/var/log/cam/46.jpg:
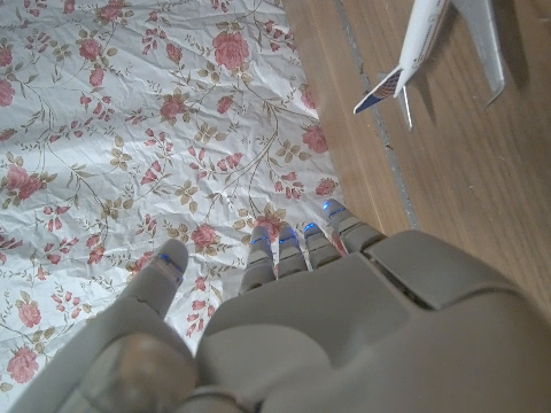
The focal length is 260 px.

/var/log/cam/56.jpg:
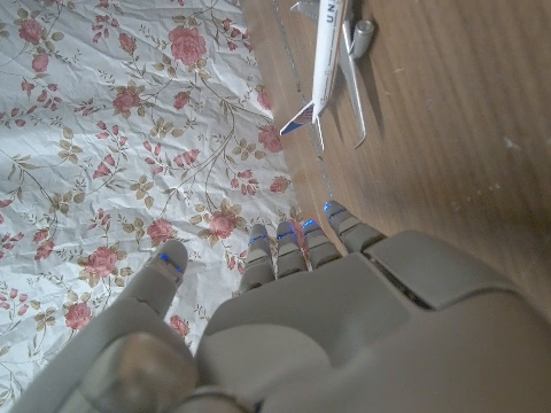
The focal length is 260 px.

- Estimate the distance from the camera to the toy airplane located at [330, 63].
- about 167 mm
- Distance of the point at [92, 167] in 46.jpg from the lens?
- about 570 mm
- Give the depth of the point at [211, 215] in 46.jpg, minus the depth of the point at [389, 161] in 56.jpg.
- 358 mm
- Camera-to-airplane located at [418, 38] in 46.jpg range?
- about 144 mm
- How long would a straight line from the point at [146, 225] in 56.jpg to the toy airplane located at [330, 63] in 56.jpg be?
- about 480 mm
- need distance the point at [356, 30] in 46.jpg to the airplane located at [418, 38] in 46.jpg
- about 141 mm
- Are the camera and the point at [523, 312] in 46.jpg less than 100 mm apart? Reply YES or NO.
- YES
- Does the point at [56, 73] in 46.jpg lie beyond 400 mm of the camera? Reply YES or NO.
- YES
